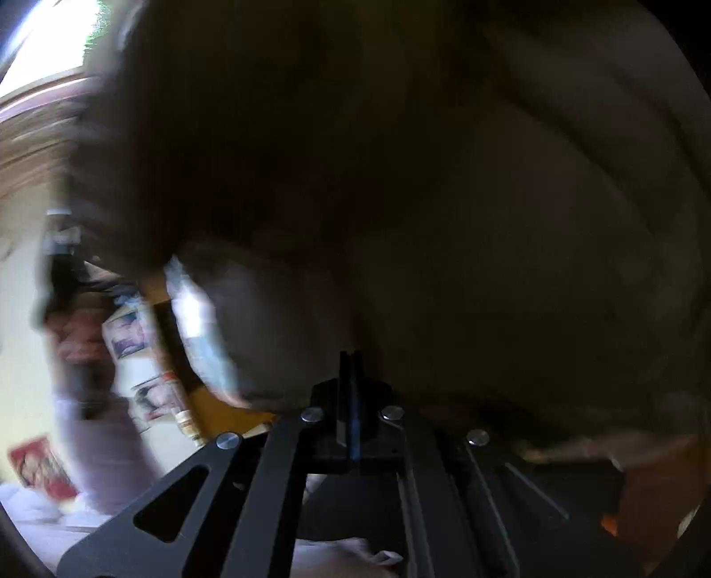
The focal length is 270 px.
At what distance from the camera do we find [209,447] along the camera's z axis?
67mm
